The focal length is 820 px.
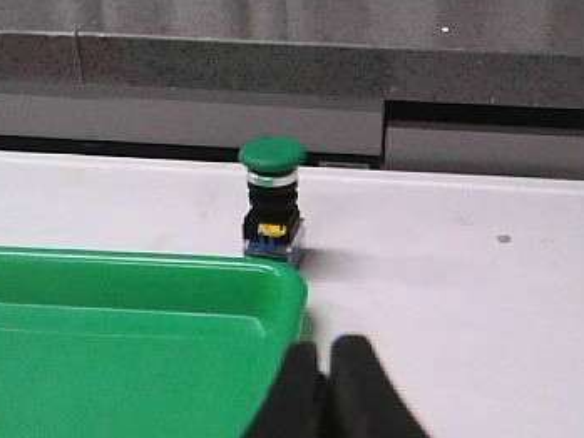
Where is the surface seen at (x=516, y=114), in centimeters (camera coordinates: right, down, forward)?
(16.1, -7.5, 57.8)

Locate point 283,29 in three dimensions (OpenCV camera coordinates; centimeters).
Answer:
(-0.6, -14.0, 59.9)

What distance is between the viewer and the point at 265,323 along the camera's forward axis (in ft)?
1.439

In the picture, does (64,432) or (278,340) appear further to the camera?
(278,340)

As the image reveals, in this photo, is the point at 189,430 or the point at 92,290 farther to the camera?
the point at 92,290

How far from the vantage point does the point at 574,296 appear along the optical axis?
45.5 centimetres

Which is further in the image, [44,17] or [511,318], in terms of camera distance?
[44,17]

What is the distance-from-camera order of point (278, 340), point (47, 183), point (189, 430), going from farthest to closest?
1. point (47, 183)
2. point (278, 340)
3. point (189, 430)

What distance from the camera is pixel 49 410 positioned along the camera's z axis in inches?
15.29

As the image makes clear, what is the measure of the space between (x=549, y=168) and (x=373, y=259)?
0.578 ft

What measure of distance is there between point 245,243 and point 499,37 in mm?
247

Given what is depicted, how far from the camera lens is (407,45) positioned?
55.8cm

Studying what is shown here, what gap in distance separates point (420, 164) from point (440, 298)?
0.170 metres

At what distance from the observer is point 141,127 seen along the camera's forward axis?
24.90 inches

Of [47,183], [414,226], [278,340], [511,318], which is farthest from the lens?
[47,183]

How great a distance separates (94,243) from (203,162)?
13.3 cm

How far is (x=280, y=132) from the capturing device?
0.610 meters

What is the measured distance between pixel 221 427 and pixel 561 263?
231mm

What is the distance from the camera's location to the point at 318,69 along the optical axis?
0.573 metres

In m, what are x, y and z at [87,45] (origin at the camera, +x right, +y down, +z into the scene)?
(-0.148, -0.126, 0.600)

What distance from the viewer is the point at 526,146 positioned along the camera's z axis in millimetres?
581

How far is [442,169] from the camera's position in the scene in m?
0.601

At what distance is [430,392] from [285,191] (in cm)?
13.7
